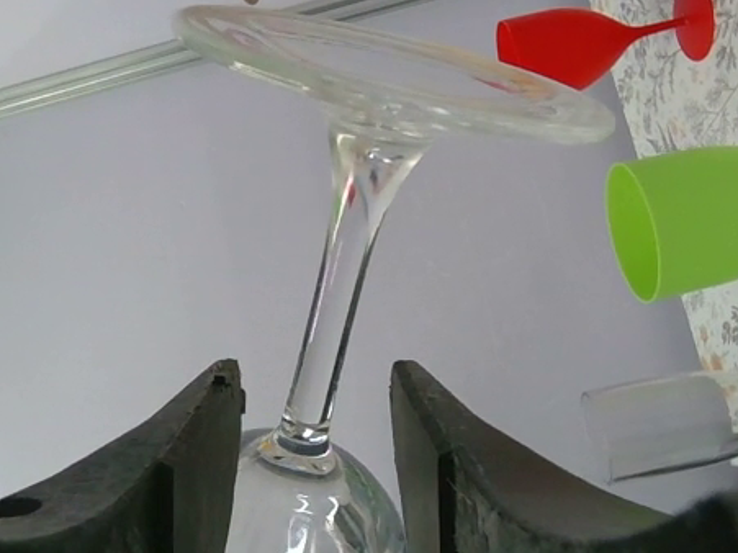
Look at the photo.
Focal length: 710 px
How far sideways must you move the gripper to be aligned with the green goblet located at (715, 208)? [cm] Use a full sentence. With respect to the gripper tips, the lateral displacement of the green goblet located at (715, 208) is 20 centimetres to the right.
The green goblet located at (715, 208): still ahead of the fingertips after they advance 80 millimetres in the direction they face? Yes
